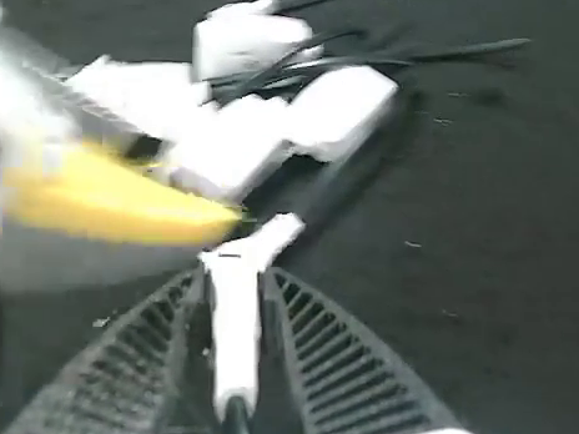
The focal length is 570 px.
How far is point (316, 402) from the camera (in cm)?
8.9
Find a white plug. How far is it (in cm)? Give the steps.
Location: (338, 107)
Edges: (312, 82), (366, 136)
Size in the image = √((366 − 312)² + (136 − 82)²) = 76 px
Physical size ≈ 3.5 cm
Distance = focal length × physical size / size in the image = 570 × 3.5 / 76 = 26.2 cm
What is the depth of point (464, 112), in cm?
28.2
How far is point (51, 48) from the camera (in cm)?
27.4
